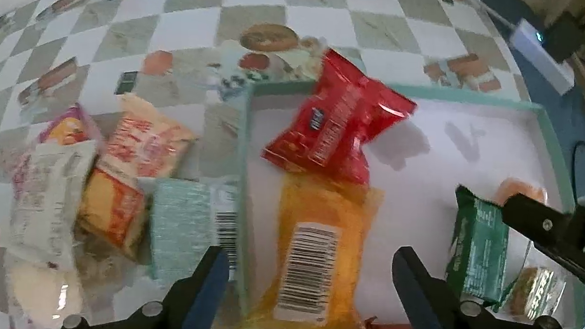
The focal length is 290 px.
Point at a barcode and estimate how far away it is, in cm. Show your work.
Position in the image: (320, 254)
Edge pixels: (281, 269), (333, 277)
Apparent size = √((333 − 281)² + (277 − 269)²) = 53 px
Actual size ≈ 2.5 cm
Depth = focal length × actual size ÷ apparent size = 290 × 2.5 ÷ 53 = 13.7 cm
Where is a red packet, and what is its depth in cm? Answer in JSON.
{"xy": [339, 125], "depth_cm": 16.8}
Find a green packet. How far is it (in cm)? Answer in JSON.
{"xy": [477, 244], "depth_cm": 17.0}
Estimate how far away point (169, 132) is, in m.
0.177
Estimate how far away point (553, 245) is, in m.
0.097
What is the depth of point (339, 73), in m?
0.175
